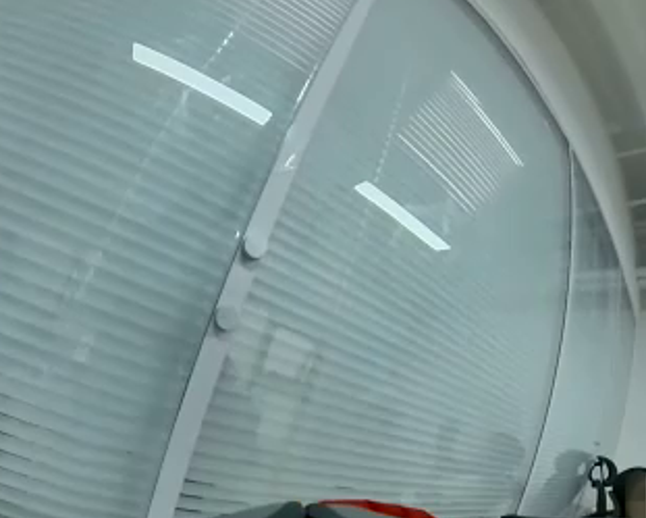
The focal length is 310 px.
Query: Please report the distance between the lens and pixel column 208, row 464.
Result: roughly 31.6 cm
Query: Is pixel column 277, row 188 at a shallower depth than pixel column 34, row 302?
Result: no
Query: How far does the camera sit from pixel column 379, row 86?
Result: roughly 59.6 cm
Query: I need to know which of pixel column 32, row 375 and pixel column 445, row 286 is farther from the camera.
Result: pixel column 445, row 286
Query: distance from camera to pixel column 50, row 390?
Result: roughly 24.9 cm
Query: Distance between pixel column 277, row 188 and pixel column 32, row 375 please
Result: roughly 37.1 cm
Query: What is the distance between pixel column 34, row 302 and pixel column 208, row 464, measured point to point?
Result: roughly 28.3 cm
Query: What's the distance between pixel column 50, row 390 and pixel column 379, row 86?
Result: roughly 70.2 cm
